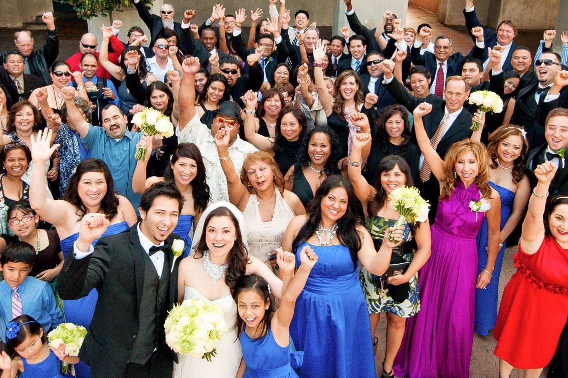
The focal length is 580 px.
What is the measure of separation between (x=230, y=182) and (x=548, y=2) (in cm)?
1474

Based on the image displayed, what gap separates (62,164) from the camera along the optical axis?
4.92 metres

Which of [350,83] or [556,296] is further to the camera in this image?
[350,83]

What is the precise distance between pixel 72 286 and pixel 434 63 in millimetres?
5856

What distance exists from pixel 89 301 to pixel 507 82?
4916 millimetres

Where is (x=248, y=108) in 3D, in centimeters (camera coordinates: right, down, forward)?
(-33, -72, 514)

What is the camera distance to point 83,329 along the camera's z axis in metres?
3.34

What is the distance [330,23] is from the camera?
15.4m

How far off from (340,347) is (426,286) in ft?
3.33

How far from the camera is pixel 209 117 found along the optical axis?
5.34m

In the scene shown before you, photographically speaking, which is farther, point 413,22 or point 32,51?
point 413,22

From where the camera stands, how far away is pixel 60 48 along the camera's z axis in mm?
13282

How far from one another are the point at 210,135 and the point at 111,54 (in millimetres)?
3183

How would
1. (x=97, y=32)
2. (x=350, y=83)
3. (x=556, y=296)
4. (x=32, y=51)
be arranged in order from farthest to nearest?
(x=97, y=32) → (x=32, y=51) → (x=350, y=83) → (x=556, y=296)

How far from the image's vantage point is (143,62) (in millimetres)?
6780

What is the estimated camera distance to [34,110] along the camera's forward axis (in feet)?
15.1

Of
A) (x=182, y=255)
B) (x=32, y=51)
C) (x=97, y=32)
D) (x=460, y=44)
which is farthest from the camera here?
(x=460, y=44)

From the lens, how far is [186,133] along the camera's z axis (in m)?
5.30

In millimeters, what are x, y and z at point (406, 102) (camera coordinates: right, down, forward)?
(1177, -870, 5946)

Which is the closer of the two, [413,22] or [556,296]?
[556,296]

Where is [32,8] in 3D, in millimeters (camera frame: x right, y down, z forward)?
(-6981, -5037, 15119)

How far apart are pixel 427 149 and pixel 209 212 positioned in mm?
2074

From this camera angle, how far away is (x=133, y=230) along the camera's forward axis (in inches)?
124
